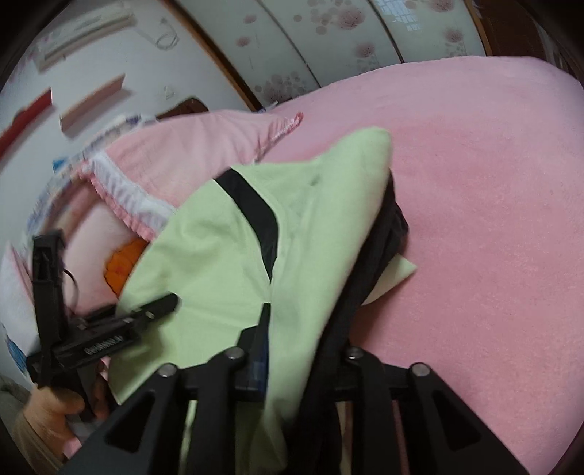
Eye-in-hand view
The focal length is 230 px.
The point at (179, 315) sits 0.178 m from the camera.
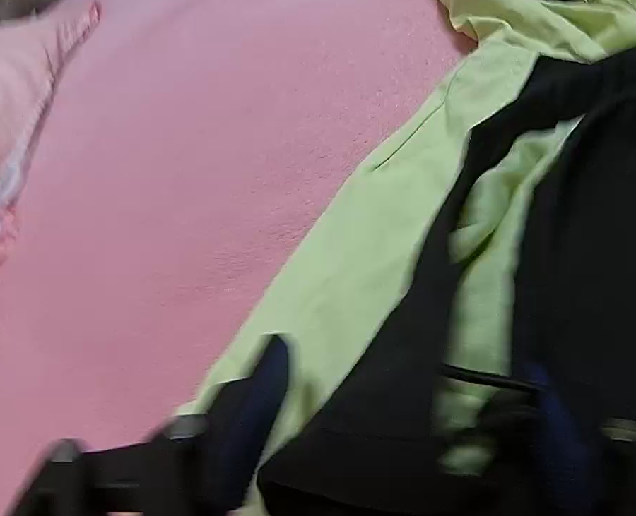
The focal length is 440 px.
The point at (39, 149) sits 0.369 m from the camera.
